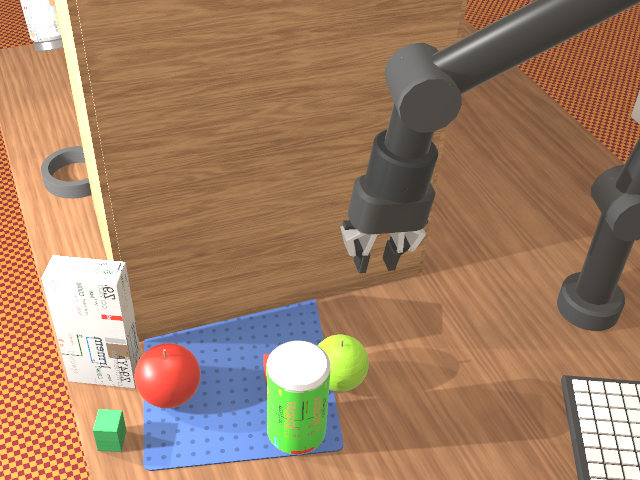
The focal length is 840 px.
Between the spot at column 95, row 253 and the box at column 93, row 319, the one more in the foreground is the box at column 93, row 319.
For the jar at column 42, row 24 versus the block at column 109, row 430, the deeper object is the jar.
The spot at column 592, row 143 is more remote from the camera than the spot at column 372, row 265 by 28.7 cm.
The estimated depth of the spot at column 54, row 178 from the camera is 122.8 cm.
